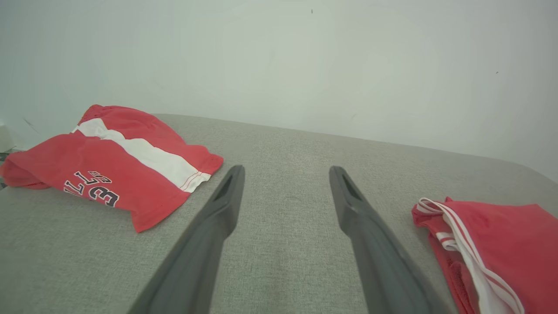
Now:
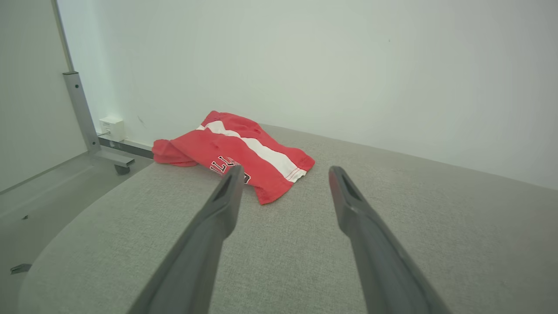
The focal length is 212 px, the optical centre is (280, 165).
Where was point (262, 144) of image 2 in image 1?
[152, 145]
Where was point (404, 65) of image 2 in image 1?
[328, 39]
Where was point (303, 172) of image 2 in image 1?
[205, 177]
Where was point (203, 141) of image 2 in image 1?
[63, 151]
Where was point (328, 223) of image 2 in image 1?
[228, 243]
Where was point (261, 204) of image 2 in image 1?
[138, 232]
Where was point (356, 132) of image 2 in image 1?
[288, 115]
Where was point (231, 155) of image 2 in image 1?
[98, 168]
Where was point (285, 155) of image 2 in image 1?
[181, 157]
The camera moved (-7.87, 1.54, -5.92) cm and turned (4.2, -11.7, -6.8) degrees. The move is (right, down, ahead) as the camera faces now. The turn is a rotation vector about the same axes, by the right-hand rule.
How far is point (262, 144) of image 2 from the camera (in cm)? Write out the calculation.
Same point in image 1: (152, 145)
Lens distortion: small
Corrected for the turn = (152, 145) rotated by (-4.2, 11.7, 6.8) degrees = (208, 151)
Parallax in x = 208 - 262 = -54 px
Pixels from centre = 208 - 280 = -72 px
Depth = (focal length * move right - pixels from centre * move ahead) / parallax = (212 * (-7.87) - (-72) * (-5.92)) / (-54) = (-1668.44 - 426.24) / (-54) = -2094.68 / (-54) = 38.8 cm
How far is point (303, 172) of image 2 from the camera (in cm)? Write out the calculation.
Same point in image 1: (205, 177)
Lens distortion: small
Corrected for the turn = (205, 177) rotated by (-4.2, 11.7, 6.8) degrees = (249, 186)
Parallax in x = 249 - 303 = -54 px
Pixels from centre = 249 - 280 = -31 px
Depth = (focal length * move right - pixels from centre * move ahead) / parallax = (212 * (-7.87) - (-31) * (-5.92)) / (-54) = (-1668.44 - 183.52) / (-54) = -1851.96 / (-54) = 34.3 cm
